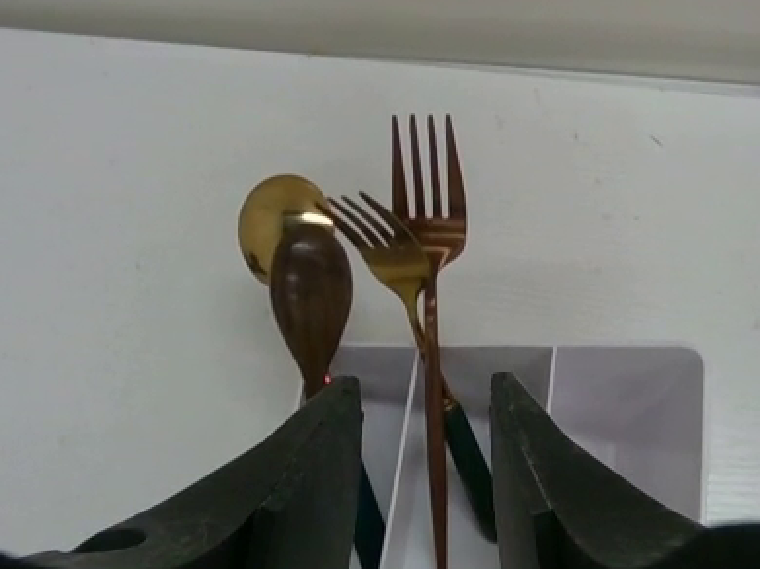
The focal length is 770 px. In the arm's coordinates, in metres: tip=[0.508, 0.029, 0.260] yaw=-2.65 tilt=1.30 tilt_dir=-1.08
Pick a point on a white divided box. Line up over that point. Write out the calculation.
White divided box: at (628, 404)
Where the gripper would land: (444, 526)
Offset right in the picture ≈ 0.075 m
Offset up in the picture ≈ 0.042 m
Picture right, in the arm's axes = (cos(yaw), sin(yaw)) = (cos(-2.65), sin(-2.65)) = (-0.882, -0.472)
Picture up, in the arm's axes = (-sin(yaw), cos(yaw)) = (0.472, -0.882)
Move = offset right * picture right + offset up * picture up = 0.075 * (-0.882, -0.472) + 0.042 * (0.472, -0.882) = (-0.046, -0.072) m
Goal = tip + move = (0.508, 0.029) + (-0.046, -0.072) = (0.462, -0.043) m
Distance to move = sqrt((-0.046)^2 + (-0.072)^2) = 0.085 m
Already lined up (within 0.02 m)? 0.085 >= 0.02, so no
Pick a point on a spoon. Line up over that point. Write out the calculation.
Spoon: at (312, 277)
Where the gripper would land: (444, 526)
Offset right in the picture ≈ -0.047 m
Offset up in the picture ≈ 0.081 m
Picture right, in the arm's axes = (cos(yaw), sin(yaw)) = (cos(-2.65), sin(-2.65)) = (-0.882, -0.472)
Picture up, in the arm's axes = (-sin(yaw), cos(yaw)) = (0.472, -0.882)
Move = offset right * picture right + offset up * picture up = -0.047 * (-0.882, -0.472) + 0.081 * (0.472, -0.882) = (0.080, -0.049) m
Goal = tip + move = (0.508, 0.029) + (0.080, -0.049) = (0.588, -0.020) m
Distance to move = sqrt(0.080^2 + (-0.049)^2) = 0.094 m
Already lined up (within 0.02 m)? 0.094 >= 0.02, so no
